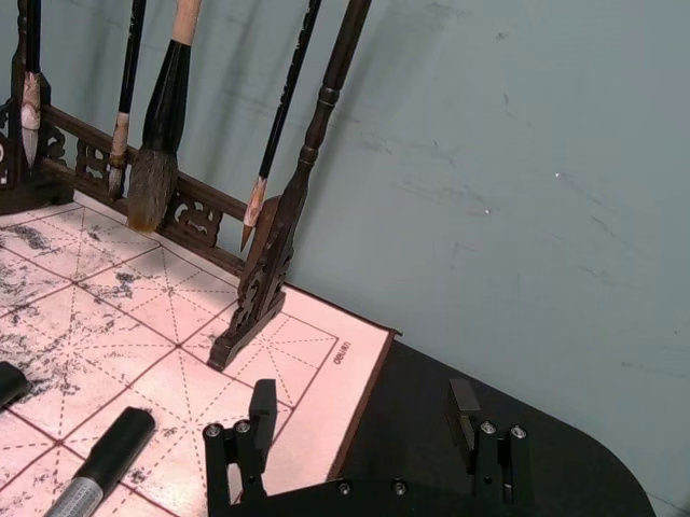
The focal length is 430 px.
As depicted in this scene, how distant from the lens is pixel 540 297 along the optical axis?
39.9cm

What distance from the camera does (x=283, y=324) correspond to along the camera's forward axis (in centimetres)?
39.1

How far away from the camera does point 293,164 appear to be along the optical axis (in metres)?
0.418

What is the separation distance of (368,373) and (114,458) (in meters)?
0.203

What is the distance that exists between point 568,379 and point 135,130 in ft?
1.698

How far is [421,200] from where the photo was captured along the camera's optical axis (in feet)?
1.312

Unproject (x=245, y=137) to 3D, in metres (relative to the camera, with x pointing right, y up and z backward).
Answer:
(-0.096, 0.121, -0.422)

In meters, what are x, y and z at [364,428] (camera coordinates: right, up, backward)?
(0.017, -0.125, -0.313)

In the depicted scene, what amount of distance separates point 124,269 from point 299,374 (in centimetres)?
18.4

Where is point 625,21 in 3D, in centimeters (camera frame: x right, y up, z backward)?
(21.2, 17.8, -31.5)

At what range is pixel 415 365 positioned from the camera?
39.9cm

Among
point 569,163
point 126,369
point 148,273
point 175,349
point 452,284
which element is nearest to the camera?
point 126,369

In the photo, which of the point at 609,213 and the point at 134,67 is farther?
the point at 609,213

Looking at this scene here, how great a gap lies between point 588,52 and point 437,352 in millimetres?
300

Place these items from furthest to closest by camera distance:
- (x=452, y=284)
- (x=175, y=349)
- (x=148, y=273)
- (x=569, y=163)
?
(x=452, y=284) → (x=148, y=273) → (x=569, y=163) → (x=175, y=349)

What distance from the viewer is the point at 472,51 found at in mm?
347

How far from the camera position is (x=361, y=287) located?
1.457 feet

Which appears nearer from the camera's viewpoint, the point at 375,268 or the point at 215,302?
the point at 215,302

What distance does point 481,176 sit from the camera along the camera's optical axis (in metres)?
0.378

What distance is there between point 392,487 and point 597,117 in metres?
0.349

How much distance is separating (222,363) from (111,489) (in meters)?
0.112

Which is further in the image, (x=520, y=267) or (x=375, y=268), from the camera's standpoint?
(x=375, y=268)

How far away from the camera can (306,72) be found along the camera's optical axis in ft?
1.264
